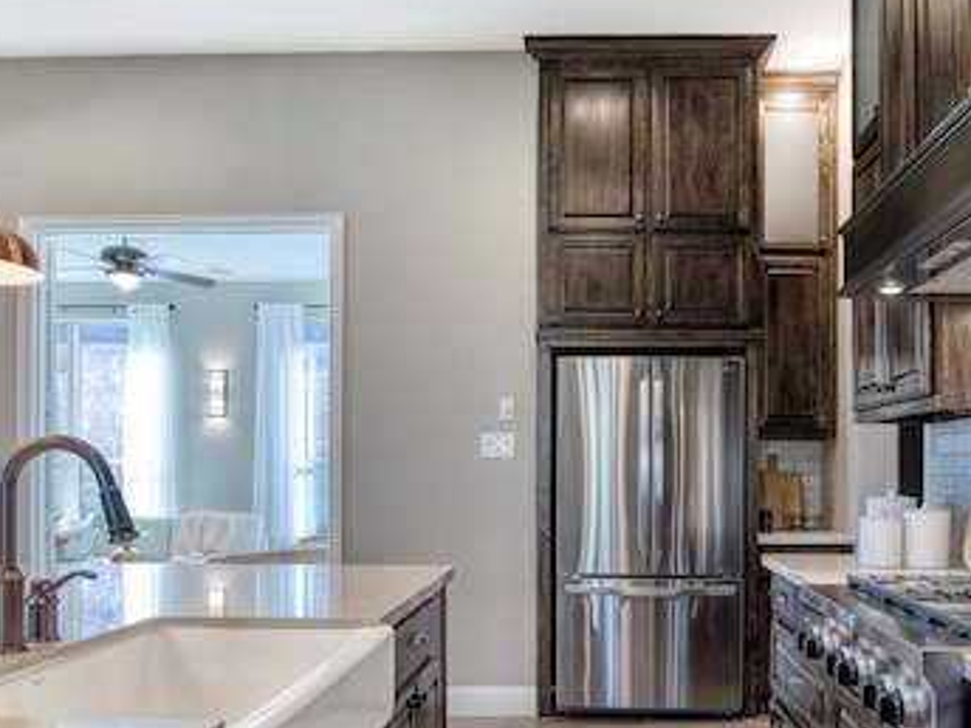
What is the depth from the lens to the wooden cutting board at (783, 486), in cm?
446.9
